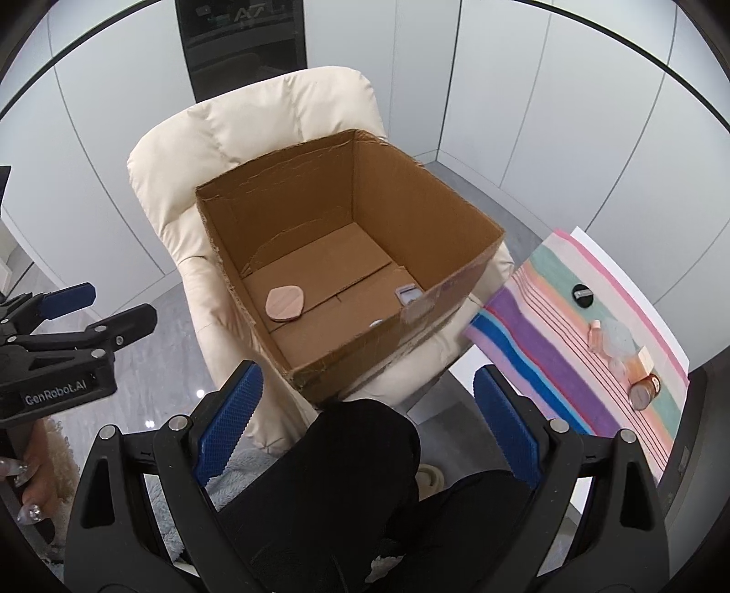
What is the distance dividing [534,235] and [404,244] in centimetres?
102.5

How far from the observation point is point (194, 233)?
402 mm

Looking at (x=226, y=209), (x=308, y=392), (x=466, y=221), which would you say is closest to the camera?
(x=308, y=392)

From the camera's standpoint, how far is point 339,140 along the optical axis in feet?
1.33

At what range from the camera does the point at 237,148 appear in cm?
43.1

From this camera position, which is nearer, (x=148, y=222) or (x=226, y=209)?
(x=226, y=209)

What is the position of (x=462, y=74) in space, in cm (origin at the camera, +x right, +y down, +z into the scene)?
(45.0, -100.2, 97.7)

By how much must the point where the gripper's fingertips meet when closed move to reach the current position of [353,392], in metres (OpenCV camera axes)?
(-0.019, 0.116, 0.265)

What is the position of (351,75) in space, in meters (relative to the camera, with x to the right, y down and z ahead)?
(-0.030, -0.435, 0.457)

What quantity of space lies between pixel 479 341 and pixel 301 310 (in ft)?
0.93

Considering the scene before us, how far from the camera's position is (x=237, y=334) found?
368mm

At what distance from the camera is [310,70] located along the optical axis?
1.420 ft

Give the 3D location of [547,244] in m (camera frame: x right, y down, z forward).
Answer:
(0.395, -0.095, 0.517)

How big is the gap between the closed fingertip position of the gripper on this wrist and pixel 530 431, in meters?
0.08

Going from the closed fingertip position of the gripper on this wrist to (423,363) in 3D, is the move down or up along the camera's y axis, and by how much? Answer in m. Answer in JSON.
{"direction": "down", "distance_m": 0.085}

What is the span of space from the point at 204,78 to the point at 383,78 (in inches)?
26.49

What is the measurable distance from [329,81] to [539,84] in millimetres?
887

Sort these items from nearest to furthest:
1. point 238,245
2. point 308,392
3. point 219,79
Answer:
point 308,392 < point 238,245 < point 219,79

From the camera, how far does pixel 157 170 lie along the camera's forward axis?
337 mm

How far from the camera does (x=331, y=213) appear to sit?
523 mm

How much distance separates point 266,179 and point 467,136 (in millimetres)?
1197

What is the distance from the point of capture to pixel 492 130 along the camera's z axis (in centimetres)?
105.2

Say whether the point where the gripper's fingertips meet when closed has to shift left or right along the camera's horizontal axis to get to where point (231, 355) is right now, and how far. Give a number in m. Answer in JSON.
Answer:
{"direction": "left", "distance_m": 0.166}

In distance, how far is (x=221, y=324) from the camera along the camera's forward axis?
337mm

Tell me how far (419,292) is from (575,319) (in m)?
0.31

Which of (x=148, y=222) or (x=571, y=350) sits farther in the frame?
(x=148, y=222)

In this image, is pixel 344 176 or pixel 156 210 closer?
pixel 156 210
